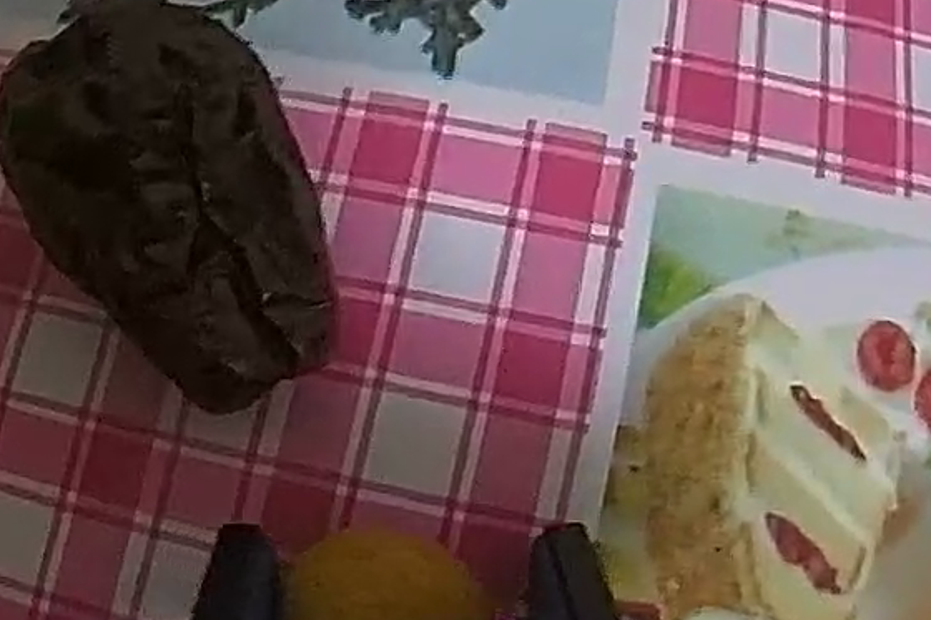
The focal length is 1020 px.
Prompt: Which half of the photo would you search to find the dark wrinkled fruit seen at <165, 225>, left or right?
Response: Left

Prompt: Is the dark wrinkled fruit seen at <165, 225> closest to the left or right edge of the photo?
Response: Left

